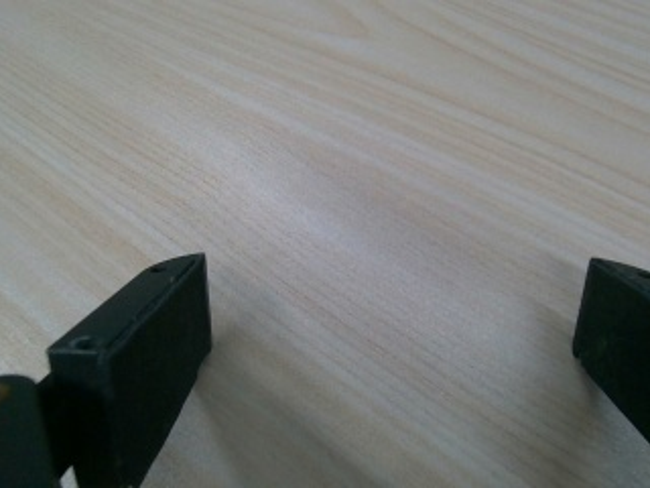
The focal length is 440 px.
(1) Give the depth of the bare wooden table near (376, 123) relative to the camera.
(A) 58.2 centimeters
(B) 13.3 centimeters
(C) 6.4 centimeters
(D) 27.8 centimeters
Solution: B
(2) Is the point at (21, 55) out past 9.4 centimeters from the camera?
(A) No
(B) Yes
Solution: B
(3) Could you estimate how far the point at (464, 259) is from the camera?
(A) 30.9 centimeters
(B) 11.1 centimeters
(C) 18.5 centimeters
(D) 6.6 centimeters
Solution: B
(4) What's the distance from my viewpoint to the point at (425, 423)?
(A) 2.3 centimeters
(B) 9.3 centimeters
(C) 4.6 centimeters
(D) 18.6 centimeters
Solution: B
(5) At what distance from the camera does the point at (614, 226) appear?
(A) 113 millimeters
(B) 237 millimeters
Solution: A
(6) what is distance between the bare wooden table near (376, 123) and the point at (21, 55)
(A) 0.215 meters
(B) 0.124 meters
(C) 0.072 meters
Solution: B
